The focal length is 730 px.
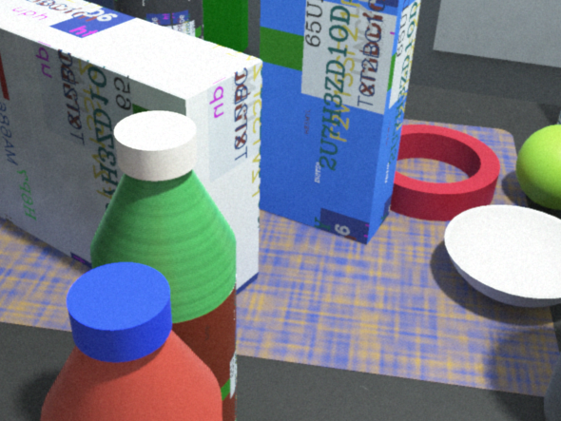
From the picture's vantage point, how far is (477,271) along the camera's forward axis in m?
0.480

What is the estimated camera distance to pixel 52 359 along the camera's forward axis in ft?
1.343

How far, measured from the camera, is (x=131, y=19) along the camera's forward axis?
1.397 feet

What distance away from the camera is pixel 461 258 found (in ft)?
1.577

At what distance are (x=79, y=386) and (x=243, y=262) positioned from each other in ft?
0.769

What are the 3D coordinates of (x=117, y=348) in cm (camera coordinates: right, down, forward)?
(-4.7, 3.9, 20.7)

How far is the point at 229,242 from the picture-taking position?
297 millimetres

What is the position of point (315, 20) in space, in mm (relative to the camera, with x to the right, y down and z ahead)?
(21, -114, 438)

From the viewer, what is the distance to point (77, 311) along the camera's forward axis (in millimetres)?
209

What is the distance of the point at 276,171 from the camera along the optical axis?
1.676 ft

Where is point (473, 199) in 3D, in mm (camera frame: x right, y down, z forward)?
(140, -8, 528)

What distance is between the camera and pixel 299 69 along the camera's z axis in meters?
0.460

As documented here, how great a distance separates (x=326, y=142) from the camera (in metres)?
0.478
